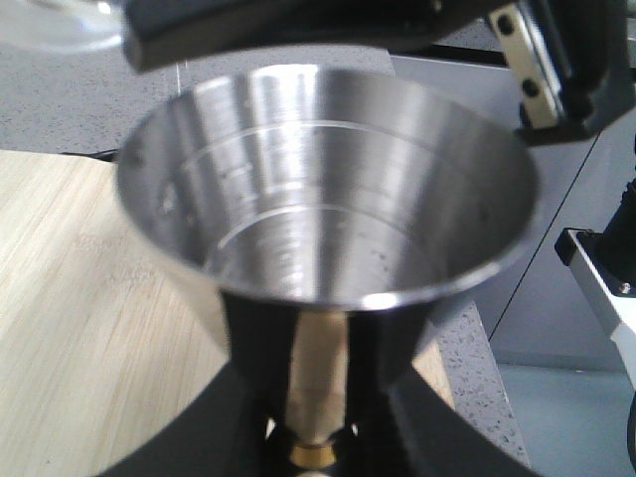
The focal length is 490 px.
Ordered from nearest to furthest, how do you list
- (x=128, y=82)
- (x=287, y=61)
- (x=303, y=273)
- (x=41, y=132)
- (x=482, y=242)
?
(x=482, y=242) → (x=303, y=273) → (x=41, y=132) → (x=128, y=82) → (x=287, y=61)

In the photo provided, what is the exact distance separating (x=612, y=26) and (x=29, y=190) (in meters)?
0.254

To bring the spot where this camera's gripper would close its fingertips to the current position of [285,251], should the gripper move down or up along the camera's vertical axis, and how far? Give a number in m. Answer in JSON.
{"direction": "up", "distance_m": 0.024}

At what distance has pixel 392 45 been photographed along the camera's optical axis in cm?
10.8

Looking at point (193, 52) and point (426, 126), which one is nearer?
point (193, 52)

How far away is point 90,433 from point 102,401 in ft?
0.037

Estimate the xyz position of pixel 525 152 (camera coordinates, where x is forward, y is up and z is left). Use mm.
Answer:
(83, 11, -35)

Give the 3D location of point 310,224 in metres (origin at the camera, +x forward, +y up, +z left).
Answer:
(0.124, -0.001, 0.002)

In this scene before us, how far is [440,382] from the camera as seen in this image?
0.615ft

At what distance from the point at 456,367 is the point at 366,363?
0.170 m

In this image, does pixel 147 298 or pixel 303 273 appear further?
pixel 147 298

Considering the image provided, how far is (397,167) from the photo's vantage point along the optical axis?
0.110m

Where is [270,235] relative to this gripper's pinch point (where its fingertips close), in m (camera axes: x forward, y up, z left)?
(0.006, 0.029, 0.012)

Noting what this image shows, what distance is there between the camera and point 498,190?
0.090 metres

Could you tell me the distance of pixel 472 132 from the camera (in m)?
0.095

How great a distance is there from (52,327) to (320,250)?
0.399ft

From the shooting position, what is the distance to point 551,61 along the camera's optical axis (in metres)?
0.100

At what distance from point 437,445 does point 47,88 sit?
1.303 ft

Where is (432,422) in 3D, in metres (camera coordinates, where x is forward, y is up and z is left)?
(0.073, -0.030, -0.017)

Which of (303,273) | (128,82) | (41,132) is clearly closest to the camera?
(303,273)

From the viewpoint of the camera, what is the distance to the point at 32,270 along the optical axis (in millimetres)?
208

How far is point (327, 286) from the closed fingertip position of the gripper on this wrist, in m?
0.023

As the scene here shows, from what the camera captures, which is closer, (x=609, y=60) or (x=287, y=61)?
(x=609, y=60)

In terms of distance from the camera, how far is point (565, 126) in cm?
10.3

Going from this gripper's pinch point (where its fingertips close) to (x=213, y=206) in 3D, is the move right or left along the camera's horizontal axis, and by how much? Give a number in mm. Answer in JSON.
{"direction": "left", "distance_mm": 22}

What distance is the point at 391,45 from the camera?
0.108 m

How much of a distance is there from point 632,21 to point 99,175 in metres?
0.246
